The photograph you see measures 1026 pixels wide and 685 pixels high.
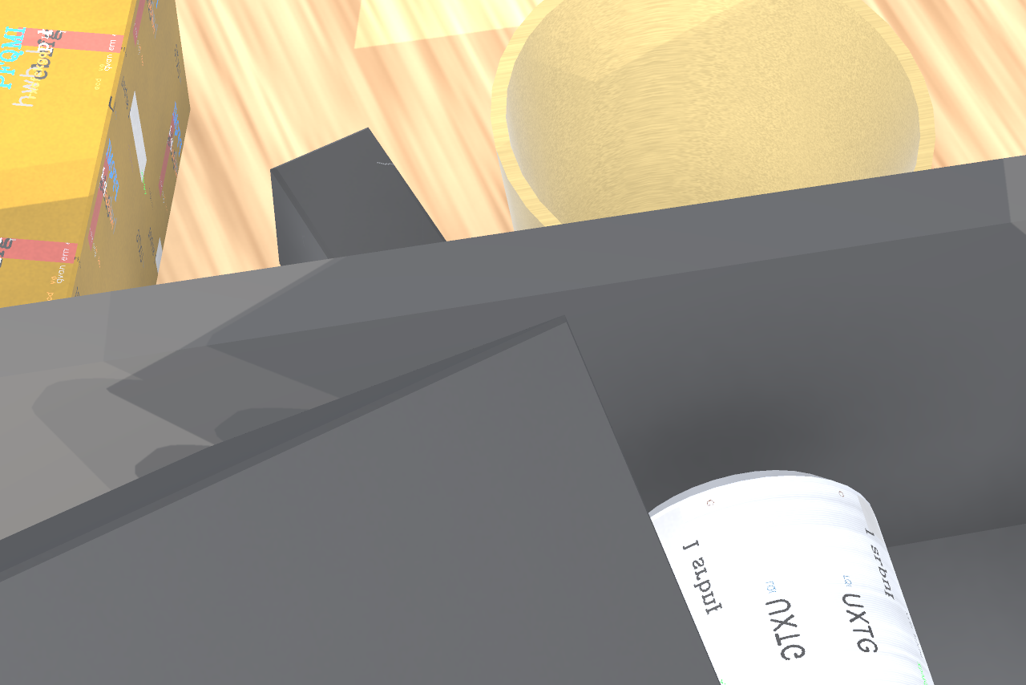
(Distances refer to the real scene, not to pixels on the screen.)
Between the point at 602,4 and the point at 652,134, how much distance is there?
4.3 centimetres

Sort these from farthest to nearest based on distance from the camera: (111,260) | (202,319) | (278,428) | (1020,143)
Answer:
(1020,143)
(111,260)
(202,319)
(278,428)

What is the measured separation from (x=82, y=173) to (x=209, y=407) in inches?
3.18

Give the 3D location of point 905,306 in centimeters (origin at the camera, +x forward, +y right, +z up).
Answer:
(41.2, 7.0, 0.7)

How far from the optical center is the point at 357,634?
0.238 m

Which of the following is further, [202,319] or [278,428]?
[202,319]

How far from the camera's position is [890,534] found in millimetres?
489

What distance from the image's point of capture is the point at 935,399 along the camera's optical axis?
1.455 feet

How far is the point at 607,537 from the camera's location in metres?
0.259

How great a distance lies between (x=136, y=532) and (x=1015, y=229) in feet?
0.705

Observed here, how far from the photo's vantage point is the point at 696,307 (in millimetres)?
399

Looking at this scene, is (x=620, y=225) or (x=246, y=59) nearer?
(x=620, y=225)

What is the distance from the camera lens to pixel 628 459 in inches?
17.26

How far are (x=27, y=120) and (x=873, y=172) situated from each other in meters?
0.172

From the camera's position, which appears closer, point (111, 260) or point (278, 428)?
point (278, 428)

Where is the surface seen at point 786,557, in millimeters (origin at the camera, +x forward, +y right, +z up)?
(404, 48, -37)

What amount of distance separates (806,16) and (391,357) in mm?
138

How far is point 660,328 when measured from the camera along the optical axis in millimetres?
402

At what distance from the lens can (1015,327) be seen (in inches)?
16.79

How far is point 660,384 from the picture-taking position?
41.8 cm

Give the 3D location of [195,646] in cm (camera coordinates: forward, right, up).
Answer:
(22.7, -3.1, -3.0)

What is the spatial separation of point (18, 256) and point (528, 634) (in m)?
0.220

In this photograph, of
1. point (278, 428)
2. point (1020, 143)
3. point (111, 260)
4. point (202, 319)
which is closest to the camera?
point (278, 428)
